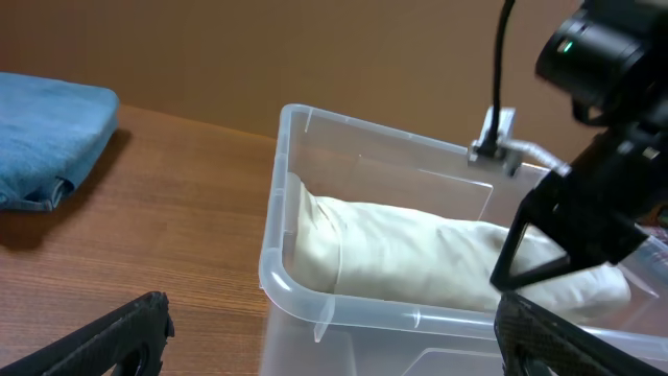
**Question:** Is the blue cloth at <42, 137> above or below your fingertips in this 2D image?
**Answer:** The blue cloth at <42, 137> appears above the fingertips in the 2D image.

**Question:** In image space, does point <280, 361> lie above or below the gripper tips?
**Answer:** In the picture, point <280, 361> is below the gripper tips.

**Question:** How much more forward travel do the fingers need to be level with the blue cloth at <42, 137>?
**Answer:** It's 25.6 cm.

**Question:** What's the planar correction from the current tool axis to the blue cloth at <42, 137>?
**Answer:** It's 29.7 cm to the left and 3.0 cm down.

